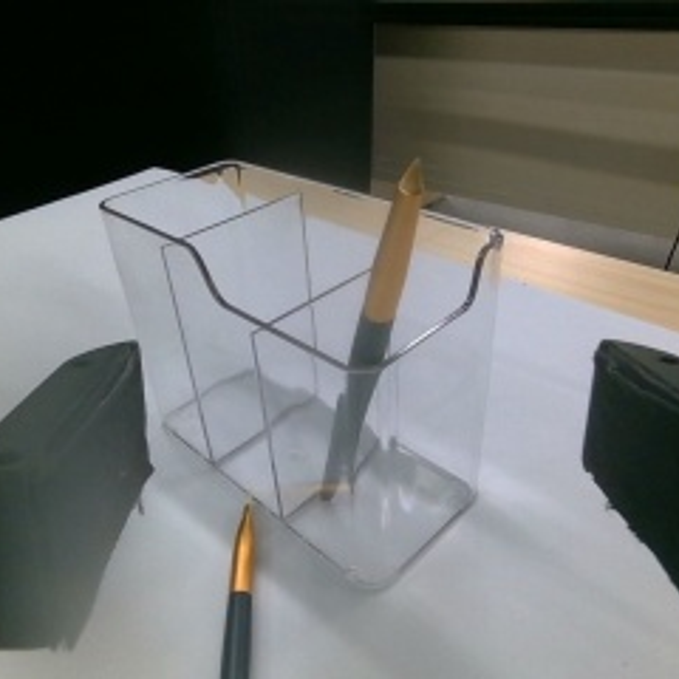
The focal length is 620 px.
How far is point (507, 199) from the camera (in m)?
1.516
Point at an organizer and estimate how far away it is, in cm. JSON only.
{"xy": [241, 239], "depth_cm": 20.9}
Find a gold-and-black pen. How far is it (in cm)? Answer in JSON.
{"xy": [236, 637], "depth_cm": 17.3}
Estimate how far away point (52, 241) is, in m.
0.451
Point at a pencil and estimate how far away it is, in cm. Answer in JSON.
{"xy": [394, 247], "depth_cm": 11.3}
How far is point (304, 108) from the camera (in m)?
1.156
